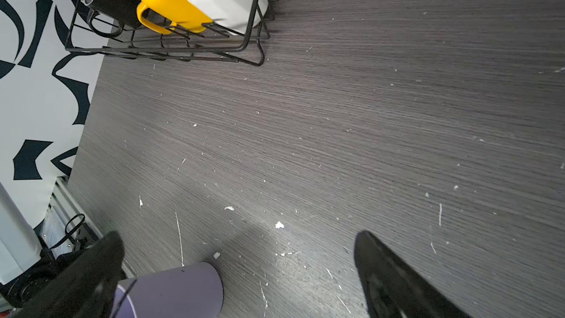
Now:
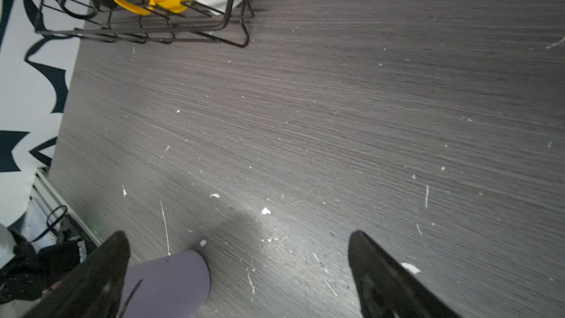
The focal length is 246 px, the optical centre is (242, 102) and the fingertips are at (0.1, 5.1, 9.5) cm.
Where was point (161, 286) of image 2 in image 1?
[174, 296]
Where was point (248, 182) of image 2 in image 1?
[263, 196]
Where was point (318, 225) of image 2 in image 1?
[331, 240]
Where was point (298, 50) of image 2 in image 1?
[311, 69]
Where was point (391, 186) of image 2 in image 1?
[405, 203]
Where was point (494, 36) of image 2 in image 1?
[503, 60]
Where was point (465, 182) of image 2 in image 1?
[478, 201]
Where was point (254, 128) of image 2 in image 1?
[268, 143]
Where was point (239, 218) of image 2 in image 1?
[252, 231]
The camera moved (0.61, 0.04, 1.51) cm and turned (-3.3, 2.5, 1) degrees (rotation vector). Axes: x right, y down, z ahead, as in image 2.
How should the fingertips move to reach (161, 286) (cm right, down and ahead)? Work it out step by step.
Match in image 1: (174, 296)
Lens distortion: small, but non-square pixels can throw off triangulation
Depth by eye ≈ 25.4 cm
Right of the camera ≈ -8.3 cm
Down from the camera ≈ 17.8 cm
Offset = (right, down, depth) − fingertips = (-8.3, 17.8, 25.4) − (0.1, 5.1, 9.5) = (-8.4, 12.7, 15.9) cm
Would closing now pinch that exact spot? no
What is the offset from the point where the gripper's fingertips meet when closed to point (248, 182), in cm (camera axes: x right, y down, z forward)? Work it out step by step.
Match in image 1: (263, 196)
Lens distortion: small
With the camera's turn undone = (263, 196) rotated by (3.3, -2.5, -1) degrees = (253, 180)
Disparity in x = 253 − 248 = 5 px, too small to triangulate
Depth by eye ≈ 29.9 cm
Right of the camera ≈ 0.8 cm
Down from the camera ≈ 9.2 cm
Offset = (right, down, depth) − fingertips = (0.8, 9.2, 29.9) − (0.1, 5.1, 9.5) = (0.7, 4.1, 20.4) cm
Would closing now pinch that exact spot? no
